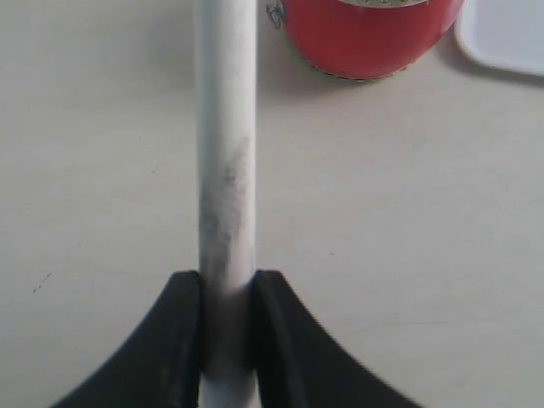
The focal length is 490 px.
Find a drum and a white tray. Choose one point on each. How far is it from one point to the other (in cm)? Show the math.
Drum: at (360, 17), depth ≈ 32.7 cm
White tray: at (500, 22), depth ≈ 41.1 cm
Difference across the image ≈ 14.1 cm
Depth difference = 41.1 − 32.7 = 8.4 cm
Distance = √(difference across the image² + depth difference²) = √(14.1² + 8.4²) = 16.4 cm
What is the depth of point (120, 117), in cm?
40.4
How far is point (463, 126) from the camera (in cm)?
38.3
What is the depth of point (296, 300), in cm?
9.9
